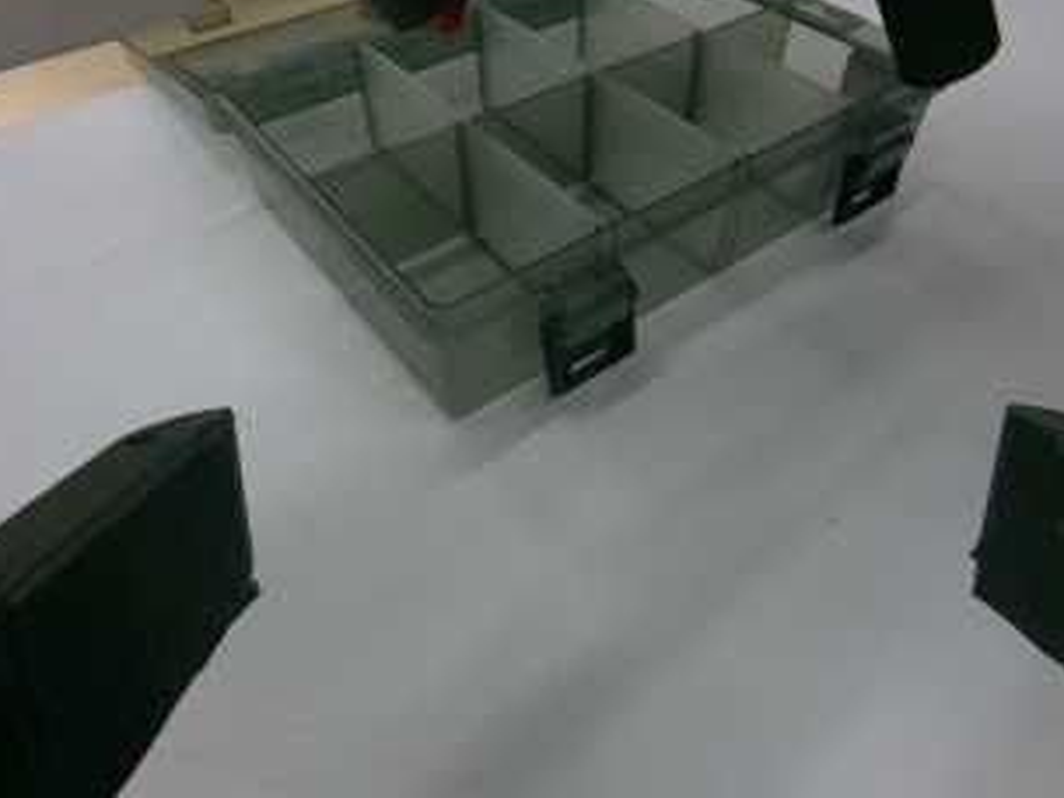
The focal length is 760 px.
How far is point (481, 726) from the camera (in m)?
0.147
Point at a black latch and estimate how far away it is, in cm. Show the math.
Position in the image: (593, 316)
Opposite edges: (544, 348), (631, 304)
Span in pixels = √((631 - 544)² + (348 - 304)²) = 97 px
Real span ≈ 2.5 cm
Depth = focal length × real span / span in pixels = 760 × 2.5 / 97 = 19.6 cm
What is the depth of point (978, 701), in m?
0.151
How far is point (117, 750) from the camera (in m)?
0.068
